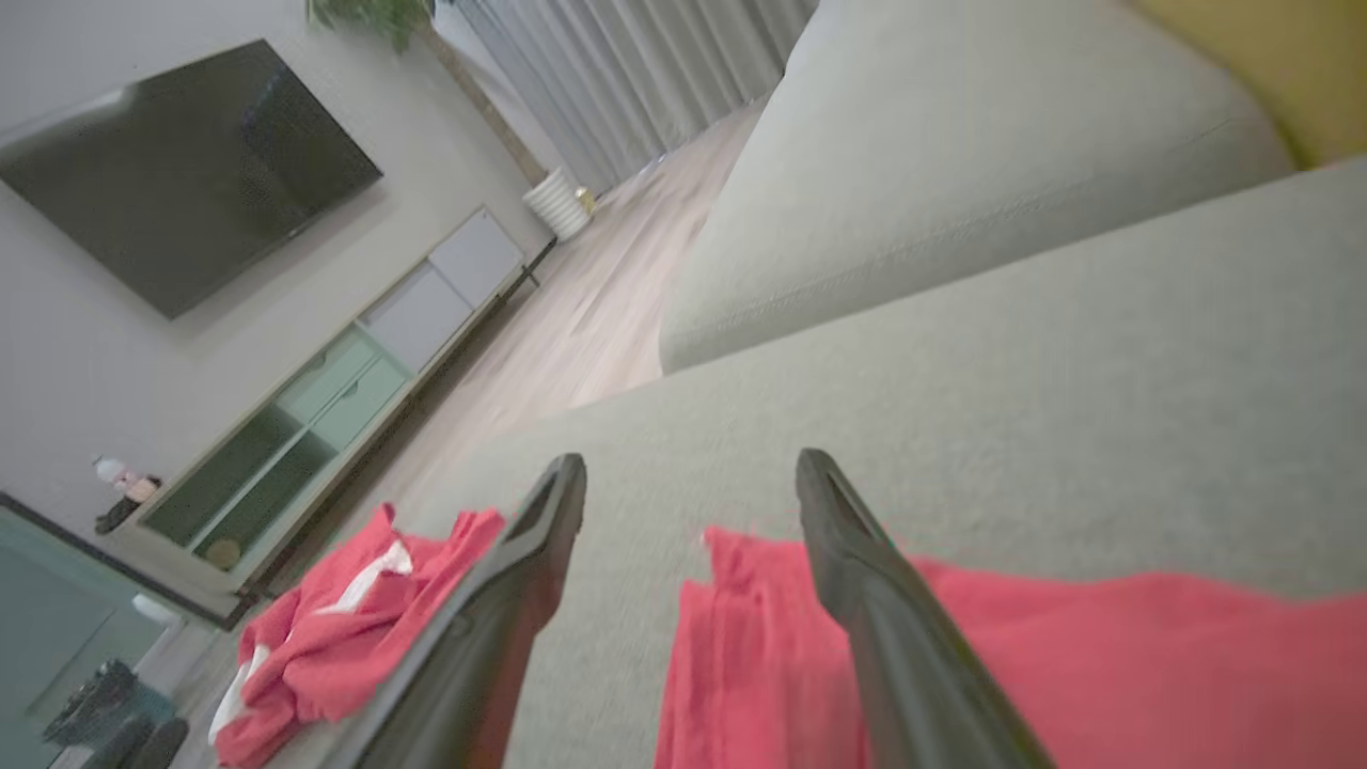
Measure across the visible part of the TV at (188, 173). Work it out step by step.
True span ~ 78.2 cm
Edges: (128, 85), (252, 266)
Span in the image = sqrt((252 - 128)**2 + (266 - 85)**2) = 219 px
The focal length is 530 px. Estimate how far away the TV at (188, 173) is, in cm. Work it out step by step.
Distance = focal length * true span / span in the image = 530 * 78.2 / 219 = 189.3 cm
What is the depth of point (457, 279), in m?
2.546
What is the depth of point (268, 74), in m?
2.258
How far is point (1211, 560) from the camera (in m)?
0.139
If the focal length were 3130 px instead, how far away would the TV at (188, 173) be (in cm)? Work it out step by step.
Distance = focal length * true span / span in the image = 3130 * 78.2 / 219 = 1117.7 cm
